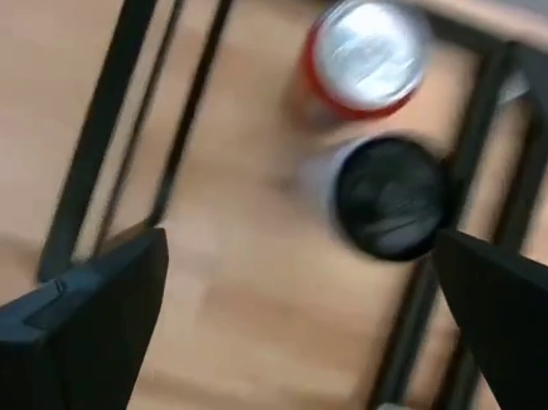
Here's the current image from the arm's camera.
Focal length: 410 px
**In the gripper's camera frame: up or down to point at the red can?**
Up.

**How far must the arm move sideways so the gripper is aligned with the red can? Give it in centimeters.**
3.6 cm to the right.

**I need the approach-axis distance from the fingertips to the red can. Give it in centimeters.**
Roughly 11.6 cm.

